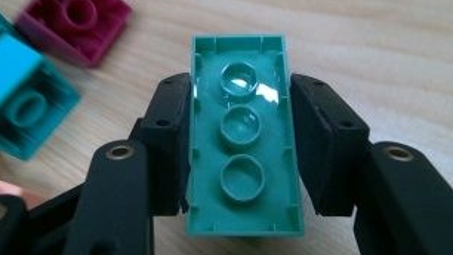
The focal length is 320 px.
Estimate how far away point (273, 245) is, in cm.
10.4
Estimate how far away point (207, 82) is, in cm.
10.4
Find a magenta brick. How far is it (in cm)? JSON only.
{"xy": [73, 14], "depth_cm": 13.1}
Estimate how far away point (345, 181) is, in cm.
7.5
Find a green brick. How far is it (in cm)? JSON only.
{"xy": [242, 135], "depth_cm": 9.4}
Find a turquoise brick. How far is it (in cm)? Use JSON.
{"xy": [5, 97], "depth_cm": 9.9}
